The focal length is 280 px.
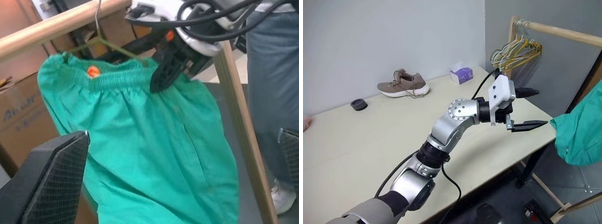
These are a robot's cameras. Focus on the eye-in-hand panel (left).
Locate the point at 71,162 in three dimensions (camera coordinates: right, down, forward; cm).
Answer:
(-2.4, 1.6, 8.9)

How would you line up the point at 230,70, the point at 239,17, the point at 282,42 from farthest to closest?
the point at 282,42
the point at 230,70
the point at 239,17

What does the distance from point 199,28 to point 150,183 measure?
239 millimetres

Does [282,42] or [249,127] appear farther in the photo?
[282,42]

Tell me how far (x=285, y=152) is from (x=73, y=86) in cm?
35.8

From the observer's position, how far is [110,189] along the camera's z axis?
16.63 inches

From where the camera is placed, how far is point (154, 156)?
1.399ft

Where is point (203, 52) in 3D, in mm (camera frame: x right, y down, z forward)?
(62, -68, 321)

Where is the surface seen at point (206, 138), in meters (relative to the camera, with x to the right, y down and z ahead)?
(0.085, 0.040, 0.416)

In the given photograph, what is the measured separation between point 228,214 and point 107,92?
26.6cm

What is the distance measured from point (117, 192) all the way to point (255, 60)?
1.805 feet

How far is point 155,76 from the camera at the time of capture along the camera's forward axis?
0.367 metres

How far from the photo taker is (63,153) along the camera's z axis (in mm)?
83

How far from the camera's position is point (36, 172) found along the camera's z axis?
7.2 cm

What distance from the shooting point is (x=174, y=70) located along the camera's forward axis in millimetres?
353

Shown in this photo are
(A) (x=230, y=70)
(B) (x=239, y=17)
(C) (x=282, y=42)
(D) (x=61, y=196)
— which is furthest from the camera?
(C) (x=282, y=42)

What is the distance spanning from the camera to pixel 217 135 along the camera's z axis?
16.42 inches

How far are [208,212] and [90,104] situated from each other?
0.246 m

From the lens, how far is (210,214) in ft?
1.425

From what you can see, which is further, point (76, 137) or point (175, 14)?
point (175, 14)

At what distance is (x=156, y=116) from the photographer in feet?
1.374

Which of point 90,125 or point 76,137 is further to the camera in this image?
point 90,125
